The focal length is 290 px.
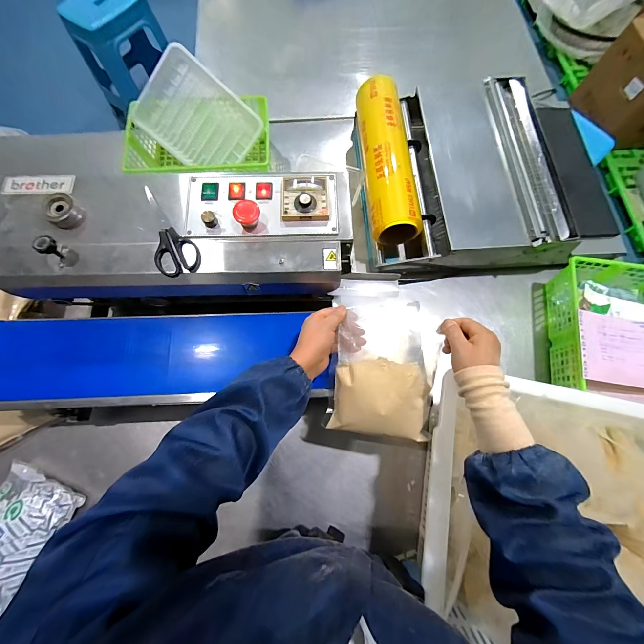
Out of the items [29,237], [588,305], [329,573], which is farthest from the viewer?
[588,305]

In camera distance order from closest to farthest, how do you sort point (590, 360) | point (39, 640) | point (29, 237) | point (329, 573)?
1. point (39, 640)
2. point (329, 573)
3. point (29, 237)
4. point (590, 360)

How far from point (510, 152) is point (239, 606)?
0.889 metres

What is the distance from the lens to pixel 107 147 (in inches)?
38.85

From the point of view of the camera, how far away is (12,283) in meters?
0.418

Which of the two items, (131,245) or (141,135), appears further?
(141,135)

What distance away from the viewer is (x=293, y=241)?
0.436 meters

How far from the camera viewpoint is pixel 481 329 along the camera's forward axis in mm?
382

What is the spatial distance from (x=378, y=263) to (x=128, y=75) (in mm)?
1654

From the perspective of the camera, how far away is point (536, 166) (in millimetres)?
635

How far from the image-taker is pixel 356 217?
28.68 inches

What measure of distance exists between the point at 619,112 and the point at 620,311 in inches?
59.40

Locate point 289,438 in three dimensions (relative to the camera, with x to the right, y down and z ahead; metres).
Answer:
(-0.066, 0.241, 0.598)

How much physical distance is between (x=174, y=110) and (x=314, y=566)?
0.921 m

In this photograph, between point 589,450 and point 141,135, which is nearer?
point 589,450

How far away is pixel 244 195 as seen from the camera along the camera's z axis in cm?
45.1

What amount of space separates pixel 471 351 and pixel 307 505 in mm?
425

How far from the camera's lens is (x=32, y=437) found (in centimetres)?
57.5

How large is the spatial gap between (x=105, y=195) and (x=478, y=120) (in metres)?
0.805

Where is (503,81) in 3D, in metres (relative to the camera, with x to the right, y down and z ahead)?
(0.449, -0.595, 0.714)

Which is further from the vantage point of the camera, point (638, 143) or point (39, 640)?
point (638, 143)

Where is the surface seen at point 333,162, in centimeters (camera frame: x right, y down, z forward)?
(3.1, -41.9, 75.9)

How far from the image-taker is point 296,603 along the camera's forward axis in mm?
214
